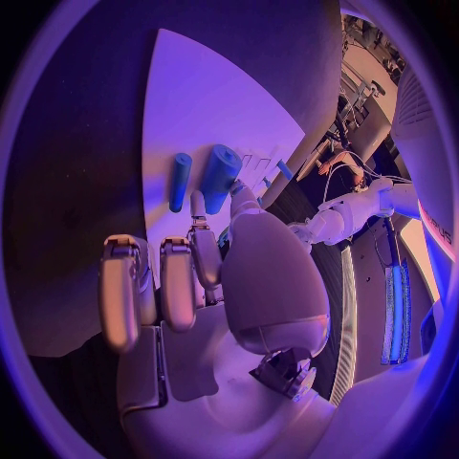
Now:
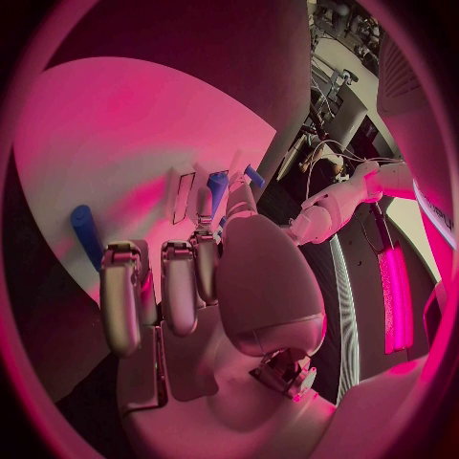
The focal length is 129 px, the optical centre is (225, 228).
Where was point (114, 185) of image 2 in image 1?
[200, 146]
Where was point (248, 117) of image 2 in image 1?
[287, 120]
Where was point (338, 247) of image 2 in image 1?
[349, 260]
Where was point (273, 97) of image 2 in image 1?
[307, 106]
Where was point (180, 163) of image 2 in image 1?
[240, 146]
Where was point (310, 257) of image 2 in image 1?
[320, 263]
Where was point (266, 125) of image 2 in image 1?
[298, 128]
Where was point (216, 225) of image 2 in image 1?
hidden
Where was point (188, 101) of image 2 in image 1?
[257, 103]
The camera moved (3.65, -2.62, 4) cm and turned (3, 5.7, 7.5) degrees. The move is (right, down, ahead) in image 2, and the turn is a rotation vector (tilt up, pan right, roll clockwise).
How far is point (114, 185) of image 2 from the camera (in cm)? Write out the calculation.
In image 1: (200, 146)
Lens distortion: too large to triangulate
Estimated depth: about 6.8 cm
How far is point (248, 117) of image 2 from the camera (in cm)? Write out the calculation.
In image 1: (287, 120)
Lens distortion: too large to triangulate
Estimated depth: about 14.8 cm
